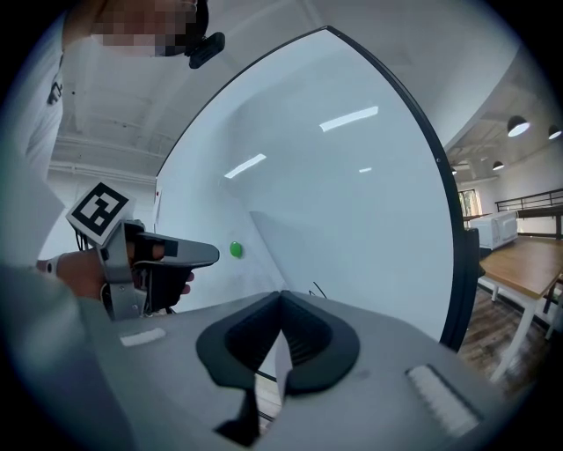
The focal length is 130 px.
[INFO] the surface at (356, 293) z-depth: 15.0 centimetres
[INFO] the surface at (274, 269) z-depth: 21.1 centimetres
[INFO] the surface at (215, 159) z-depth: 29.4 centimetres
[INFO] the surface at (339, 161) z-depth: 16.0 centimetres
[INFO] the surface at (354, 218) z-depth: 15.3 centimetres
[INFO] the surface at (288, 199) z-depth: 19.7 centimetres
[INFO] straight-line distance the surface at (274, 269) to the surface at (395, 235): 17.9 centimetres
